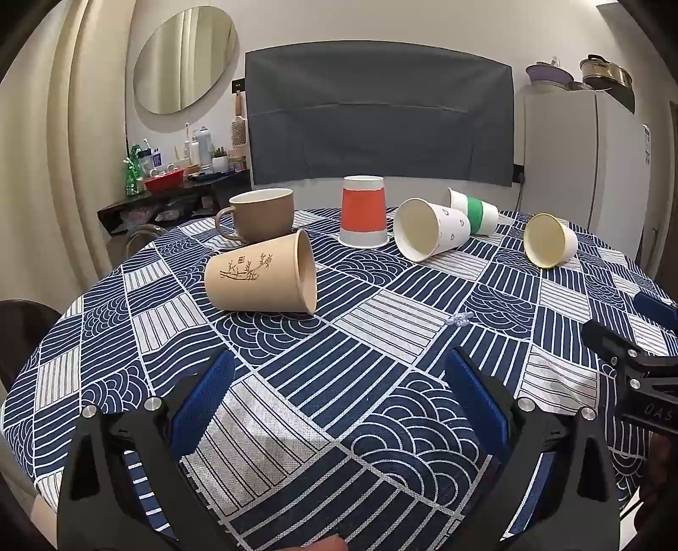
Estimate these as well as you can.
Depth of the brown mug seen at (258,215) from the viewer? 13.6 inches
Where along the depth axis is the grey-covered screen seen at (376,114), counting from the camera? 34.2 inches
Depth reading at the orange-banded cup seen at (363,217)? 13.1 inches
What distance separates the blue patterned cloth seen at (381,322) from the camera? 8.3 inches
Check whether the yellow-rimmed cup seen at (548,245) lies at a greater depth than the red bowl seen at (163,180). no
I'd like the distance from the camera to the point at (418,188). 39.5 inches
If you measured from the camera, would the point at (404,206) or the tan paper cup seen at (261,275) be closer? the tan paper cup seen at (261,275)
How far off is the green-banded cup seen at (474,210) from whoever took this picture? 14.2 inches
